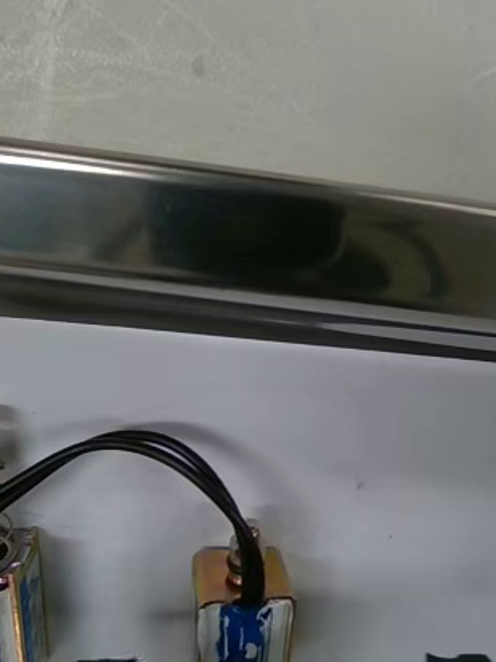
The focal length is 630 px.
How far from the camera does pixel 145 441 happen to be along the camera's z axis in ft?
0.33

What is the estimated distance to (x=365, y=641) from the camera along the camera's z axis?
0.11 meters

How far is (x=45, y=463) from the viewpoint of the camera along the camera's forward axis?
99mm

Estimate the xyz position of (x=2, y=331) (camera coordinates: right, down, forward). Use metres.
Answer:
(-0.037, 0.000, 0.097)

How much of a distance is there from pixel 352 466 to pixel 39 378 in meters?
0.05

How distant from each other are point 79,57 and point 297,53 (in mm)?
30

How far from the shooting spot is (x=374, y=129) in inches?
3.68

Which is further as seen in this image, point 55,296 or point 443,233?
point 55,296

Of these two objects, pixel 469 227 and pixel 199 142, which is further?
pixel 199 142

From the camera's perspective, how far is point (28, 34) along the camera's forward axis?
89 mm

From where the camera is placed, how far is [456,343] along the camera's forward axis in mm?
97

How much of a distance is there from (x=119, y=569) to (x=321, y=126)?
8.0 cm

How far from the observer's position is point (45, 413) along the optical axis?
0.330ft

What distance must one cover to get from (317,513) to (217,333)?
36mm

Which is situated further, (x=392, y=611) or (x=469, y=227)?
(x=392, y=611)

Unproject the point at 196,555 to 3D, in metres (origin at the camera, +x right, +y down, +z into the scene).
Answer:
(-0.009, 0.039, 0.107)

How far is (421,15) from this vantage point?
90 millimetres

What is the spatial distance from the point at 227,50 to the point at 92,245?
4.0 centimetres

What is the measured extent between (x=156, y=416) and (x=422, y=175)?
0.06m

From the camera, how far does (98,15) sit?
3.51 inches

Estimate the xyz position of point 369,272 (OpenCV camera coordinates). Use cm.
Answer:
(1.3, -0.6, 6.8)
